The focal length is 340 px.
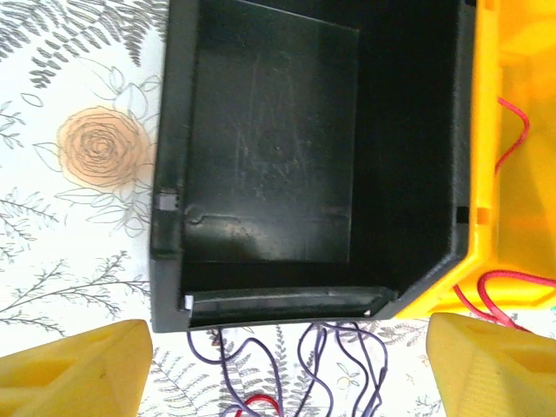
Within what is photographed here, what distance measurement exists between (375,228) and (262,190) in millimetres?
64

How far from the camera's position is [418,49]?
0.156 m

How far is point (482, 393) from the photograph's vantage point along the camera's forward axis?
0.227 feet

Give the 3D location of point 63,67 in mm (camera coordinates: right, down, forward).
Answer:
(-103, -67, 159)

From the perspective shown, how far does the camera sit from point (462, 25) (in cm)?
13.6

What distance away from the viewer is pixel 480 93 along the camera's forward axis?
13.7 centimetres

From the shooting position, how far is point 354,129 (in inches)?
8.06

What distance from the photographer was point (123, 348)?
81 mm

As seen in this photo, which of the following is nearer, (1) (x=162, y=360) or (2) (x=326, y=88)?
(1) (x=162, y=360)

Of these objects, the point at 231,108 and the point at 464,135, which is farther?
the point at 231,108

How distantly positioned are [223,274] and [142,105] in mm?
94

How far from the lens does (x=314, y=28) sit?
19.7 cm

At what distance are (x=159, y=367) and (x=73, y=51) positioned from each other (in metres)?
0.161

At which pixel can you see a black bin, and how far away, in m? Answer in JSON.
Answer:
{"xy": [261, 147], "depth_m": 0.186}

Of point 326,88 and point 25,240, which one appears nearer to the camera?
point 25,240

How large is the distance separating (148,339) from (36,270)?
98 millimetres

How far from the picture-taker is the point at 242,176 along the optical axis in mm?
183

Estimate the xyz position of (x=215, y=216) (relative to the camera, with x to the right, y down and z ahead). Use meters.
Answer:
(-0.035, 0.004, 0.179)
